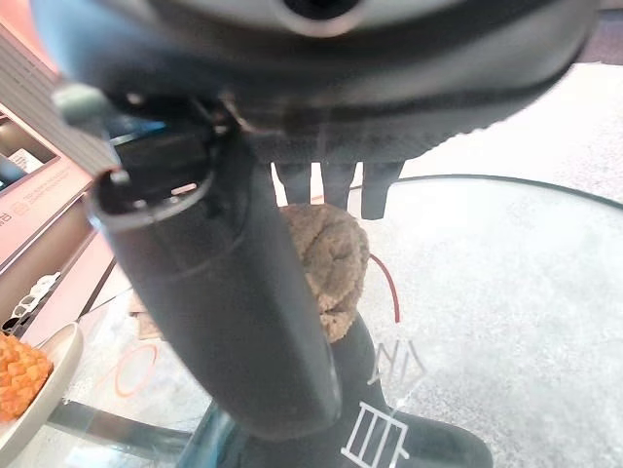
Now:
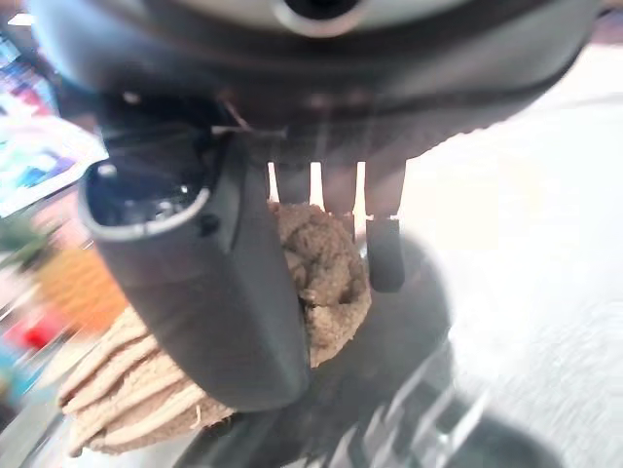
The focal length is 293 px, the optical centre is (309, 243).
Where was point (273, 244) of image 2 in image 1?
moved
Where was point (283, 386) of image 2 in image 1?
on the gripper
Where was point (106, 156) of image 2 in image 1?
on the gripper
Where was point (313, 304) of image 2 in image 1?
moved
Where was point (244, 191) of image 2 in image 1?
on the gripper
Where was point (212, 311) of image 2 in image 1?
on the gripper
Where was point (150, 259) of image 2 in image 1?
on the gripper
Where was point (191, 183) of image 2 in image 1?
on the gripper
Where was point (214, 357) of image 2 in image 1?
on the gripper
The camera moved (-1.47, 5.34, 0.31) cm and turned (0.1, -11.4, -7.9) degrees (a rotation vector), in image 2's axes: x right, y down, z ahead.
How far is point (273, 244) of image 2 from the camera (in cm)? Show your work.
Match in image 1: it moved, so can't triangulate
Depth ~ 7.5 cm
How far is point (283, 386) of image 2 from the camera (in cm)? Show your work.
Match in image 1: it moves with the camera, so can't triangulate
Depth ~ 8.7 cm
